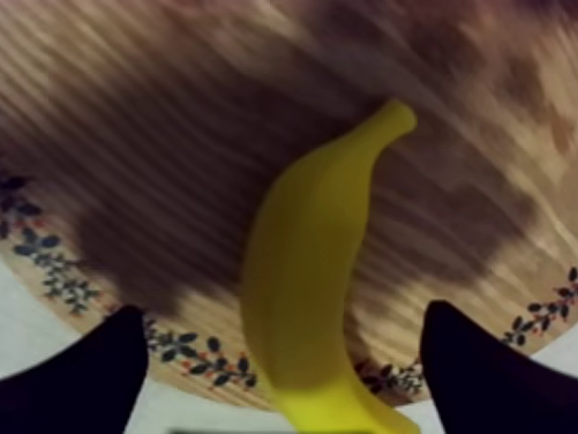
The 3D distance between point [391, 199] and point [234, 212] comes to 5.2 centimeters.
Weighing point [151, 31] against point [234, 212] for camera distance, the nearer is point [151, 31].
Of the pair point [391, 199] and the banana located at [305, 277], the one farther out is point [391, 199].
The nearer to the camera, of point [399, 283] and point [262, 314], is point [262, 314].
